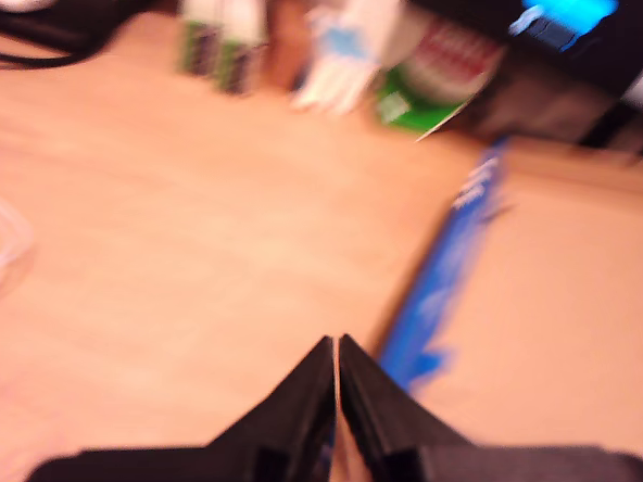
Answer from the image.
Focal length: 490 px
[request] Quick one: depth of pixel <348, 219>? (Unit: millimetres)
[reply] The camera is 371 millimetres from pixel <348, 219>.
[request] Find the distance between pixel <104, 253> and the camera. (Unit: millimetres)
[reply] I'd say 269 millimetres.
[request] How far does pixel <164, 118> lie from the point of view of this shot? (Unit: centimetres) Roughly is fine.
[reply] Maybe 38 centimetres.
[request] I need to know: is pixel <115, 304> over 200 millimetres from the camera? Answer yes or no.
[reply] yes
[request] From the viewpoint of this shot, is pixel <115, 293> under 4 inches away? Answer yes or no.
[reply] no
